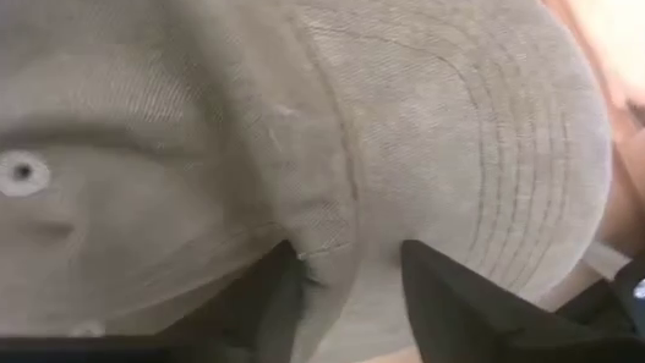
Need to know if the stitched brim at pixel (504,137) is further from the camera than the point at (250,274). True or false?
true
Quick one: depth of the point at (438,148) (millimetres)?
124 millimetres
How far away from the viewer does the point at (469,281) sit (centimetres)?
8.0 centimetres
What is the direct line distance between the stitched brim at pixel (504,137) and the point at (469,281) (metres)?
0.067 metres
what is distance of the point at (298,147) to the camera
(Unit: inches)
4.4 inches
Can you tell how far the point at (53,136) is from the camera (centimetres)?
10.6 centimetres
